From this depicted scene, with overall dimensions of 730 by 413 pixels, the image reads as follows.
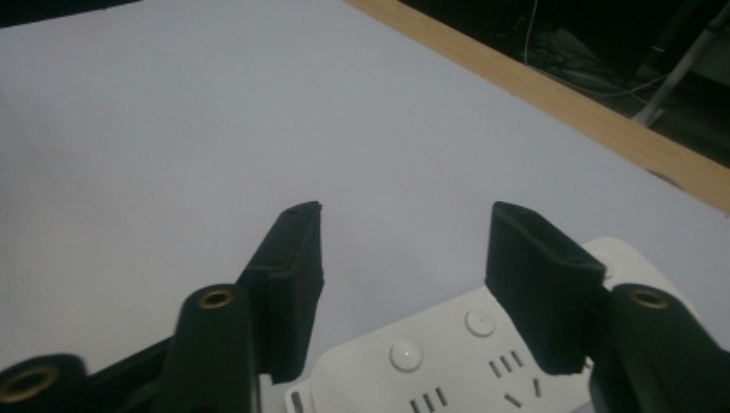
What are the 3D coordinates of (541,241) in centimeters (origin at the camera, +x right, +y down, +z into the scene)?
(3.7, 0.8, 7.9)

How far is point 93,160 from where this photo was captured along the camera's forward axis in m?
0.272

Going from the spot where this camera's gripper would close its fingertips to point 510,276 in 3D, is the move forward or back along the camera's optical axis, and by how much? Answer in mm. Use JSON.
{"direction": "back", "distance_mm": 23}

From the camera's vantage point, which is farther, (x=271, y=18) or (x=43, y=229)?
(x=271, y=18)

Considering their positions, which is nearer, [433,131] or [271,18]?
[433,131]

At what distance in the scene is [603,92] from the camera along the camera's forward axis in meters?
1.431

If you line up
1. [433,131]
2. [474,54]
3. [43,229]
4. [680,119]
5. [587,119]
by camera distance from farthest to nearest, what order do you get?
1. [680,119]
2. [474,54]
3. [587,119]
4. [433,131]
5. [43,229]

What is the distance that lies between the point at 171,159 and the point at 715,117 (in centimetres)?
193.4

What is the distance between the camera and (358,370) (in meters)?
0.165

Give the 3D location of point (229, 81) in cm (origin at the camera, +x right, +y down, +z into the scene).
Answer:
(-12.5, -11.6, 34.7)

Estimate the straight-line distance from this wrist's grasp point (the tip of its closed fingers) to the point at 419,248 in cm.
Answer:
13.8

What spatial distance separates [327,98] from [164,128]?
0.455 feet

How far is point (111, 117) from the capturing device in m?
0.303

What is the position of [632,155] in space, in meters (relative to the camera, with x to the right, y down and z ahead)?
(0.235, -0.044, 0.326)

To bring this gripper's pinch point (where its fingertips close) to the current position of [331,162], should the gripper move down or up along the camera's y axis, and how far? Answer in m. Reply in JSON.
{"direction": "up", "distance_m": 0.040}

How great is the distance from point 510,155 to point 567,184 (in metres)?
0.049

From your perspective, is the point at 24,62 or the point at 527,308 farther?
the point at 24,62

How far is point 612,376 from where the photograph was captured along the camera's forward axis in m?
0.063

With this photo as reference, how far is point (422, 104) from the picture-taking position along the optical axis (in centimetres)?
34.5

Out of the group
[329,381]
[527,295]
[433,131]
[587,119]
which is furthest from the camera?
[587,119]

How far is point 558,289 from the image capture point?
72 millimetres

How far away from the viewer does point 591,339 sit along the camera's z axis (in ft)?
0.236

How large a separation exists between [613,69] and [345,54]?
141.9 centimetres

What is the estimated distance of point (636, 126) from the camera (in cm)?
35.9

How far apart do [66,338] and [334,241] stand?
153mm

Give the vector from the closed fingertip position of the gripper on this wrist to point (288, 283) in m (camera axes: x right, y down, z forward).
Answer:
(-0.023, 0.008, -0.044)

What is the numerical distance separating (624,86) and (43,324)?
1.782 m
